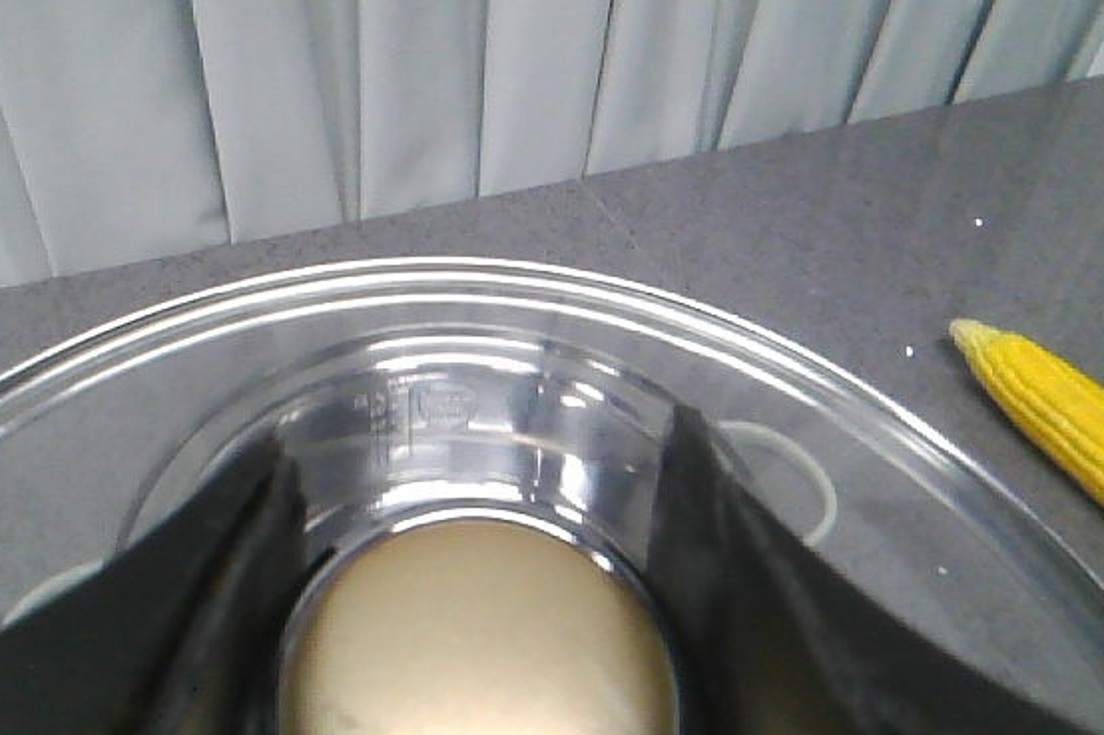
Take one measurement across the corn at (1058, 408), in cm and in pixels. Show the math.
Physical size: about 4.8 cm
Opposite edges: (1030, 439), (1089, 376)
Apparent size = sqrt((1089 - 1030)^2 + (439 - 376)^2) = 86 px
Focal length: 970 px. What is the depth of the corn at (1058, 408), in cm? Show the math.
Depth = focal length * physical size / apparent size = 970 * 4.8 / 86 = 54.1 cm
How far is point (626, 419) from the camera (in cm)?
17.7
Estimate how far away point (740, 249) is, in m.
0.722
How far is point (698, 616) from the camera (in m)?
0.105
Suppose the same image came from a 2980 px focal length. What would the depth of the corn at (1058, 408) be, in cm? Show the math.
Depth = focal length * physical size / apparent size = 2980 * 4.8 / 86 = 166.3 cm
